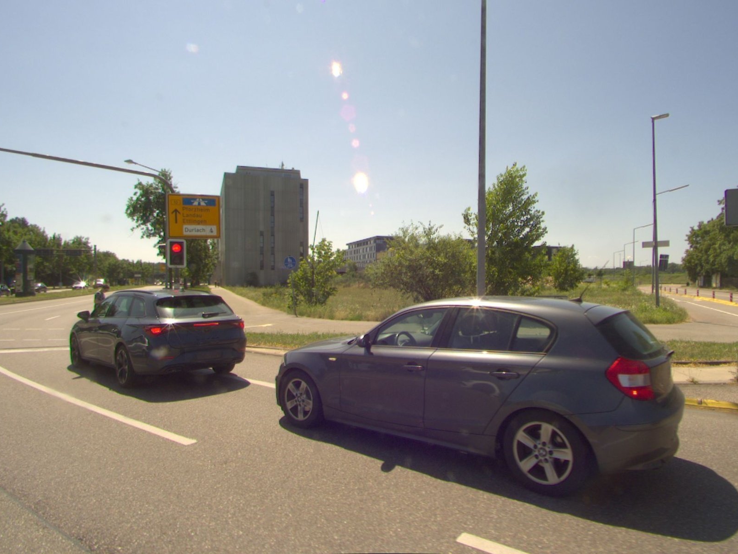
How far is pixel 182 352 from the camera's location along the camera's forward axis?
660 centimetres

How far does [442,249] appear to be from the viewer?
60.9ft

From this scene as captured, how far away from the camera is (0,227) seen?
66554 mm

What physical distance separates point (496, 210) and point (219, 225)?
35.4 ft

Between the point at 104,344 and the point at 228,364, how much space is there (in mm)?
2190

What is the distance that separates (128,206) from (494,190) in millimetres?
30523

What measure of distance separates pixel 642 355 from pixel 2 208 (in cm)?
8527

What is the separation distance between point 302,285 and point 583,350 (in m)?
21.3

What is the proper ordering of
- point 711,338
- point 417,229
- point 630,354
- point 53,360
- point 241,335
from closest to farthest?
point 630,354, point 241,335, point 53,360, point 711,338, point 417,229

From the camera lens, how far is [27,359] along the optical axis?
389 inches

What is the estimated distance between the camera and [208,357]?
685cm

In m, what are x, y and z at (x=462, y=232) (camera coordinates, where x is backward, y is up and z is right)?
(-18.88, 1.79, 3.93)

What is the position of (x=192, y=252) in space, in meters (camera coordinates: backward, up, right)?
(-39.37, 1.98, -15.06)

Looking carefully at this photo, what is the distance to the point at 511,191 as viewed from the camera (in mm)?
18123

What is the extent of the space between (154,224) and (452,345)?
3779 centimetres

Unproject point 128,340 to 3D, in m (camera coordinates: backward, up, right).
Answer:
(-6.84, -0.91, -3.55)

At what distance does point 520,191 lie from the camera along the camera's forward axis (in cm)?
1805

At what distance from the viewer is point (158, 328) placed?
6587mm

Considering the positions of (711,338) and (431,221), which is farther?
(431,221)

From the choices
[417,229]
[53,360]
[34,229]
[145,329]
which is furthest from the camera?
[34,229]

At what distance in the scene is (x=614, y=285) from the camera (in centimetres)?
5795

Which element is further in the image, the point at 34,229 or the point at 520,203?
the point at 34,229

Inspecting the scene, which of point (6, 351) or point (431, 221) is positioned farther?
point (431, 221)
